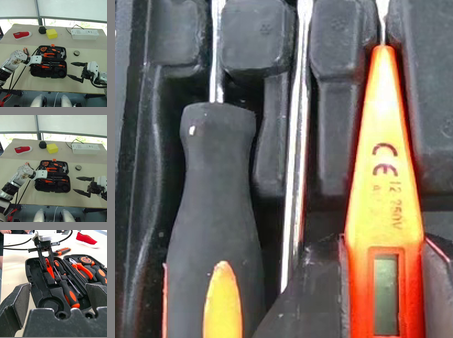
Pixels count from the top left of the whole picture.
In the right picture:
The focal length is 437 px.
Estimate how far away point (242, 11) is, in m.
0.106
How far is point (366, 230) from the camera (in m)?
0.091
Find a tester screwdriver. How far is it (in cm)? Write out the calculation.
Position in the image: (384, 237)
Edge pixels: (346, 258), (421, 257)
Span in pixels = sqrt((421 - 346)^2 + (258 - 257)^2) = 75 px
Real span: about 1.5 cm
Distance = focal length * real span / span in pixels = 437 * 1.5 / 75 = 8.7 cm
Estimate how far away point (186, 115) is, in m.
0.102
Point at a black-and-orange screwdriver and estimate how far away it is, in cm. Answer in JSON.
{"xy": [208, 323], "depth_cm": 9.2}
